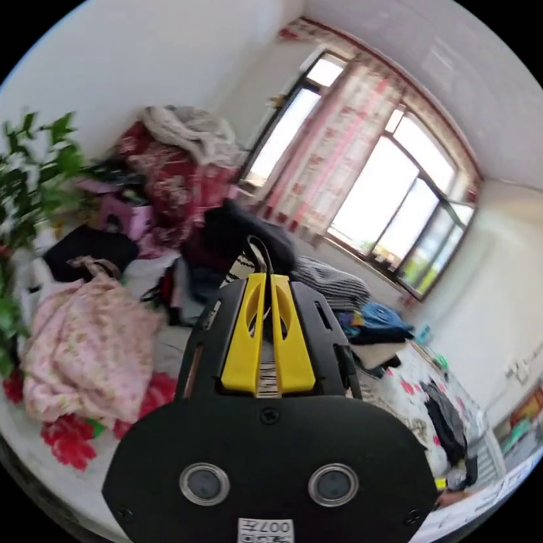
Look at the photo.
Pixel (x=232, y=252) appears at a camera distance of 0.538 m.
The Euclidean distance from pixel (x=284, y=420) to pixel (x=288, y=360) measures 0.026 m.
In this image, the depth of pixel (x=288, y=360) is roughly 0.068 m.
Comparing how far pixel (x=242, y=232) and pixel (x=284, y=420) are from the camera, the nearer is pixel (x=284, y=420).
